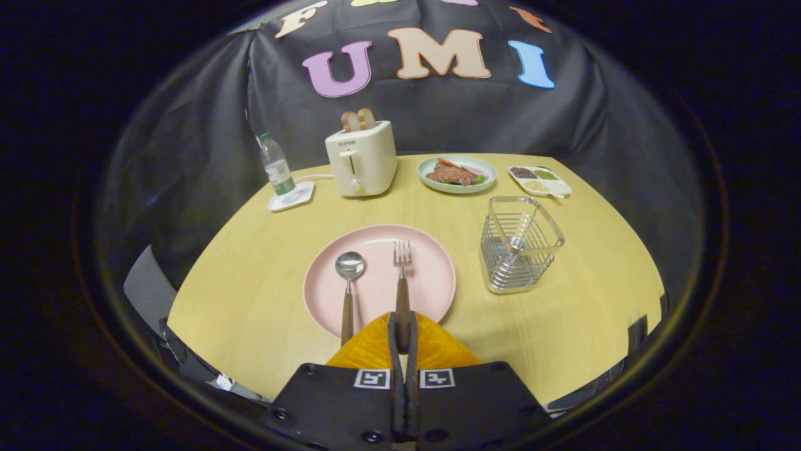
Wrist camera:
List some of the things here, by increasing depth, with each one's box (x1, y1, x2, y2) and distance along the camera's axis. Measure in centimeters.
- pink plate: [304, 225, 456, 338]; 27.5 cm
- metal wire basket: [481, 197, 565, 294]; 28.3 cm
- spoon with wooden handle: [335, 251, 365, 346]; 29.6 cm
- white toaster: [325, 121, 397, 197]; 40.6 cm
- green plastic bottle: [260, 133, 295, 196]; 41.5 cm
- white divided dish: [508, 165, 572, 197]; 42.1 cm
- cooked meat: [426, 162, 477, 185]; 47.3 cm
- white divided dish: [417, 155, 497, 194]; 55.9 cm
- white coaster: [268, 181, 315, 212]; 56.2 cm

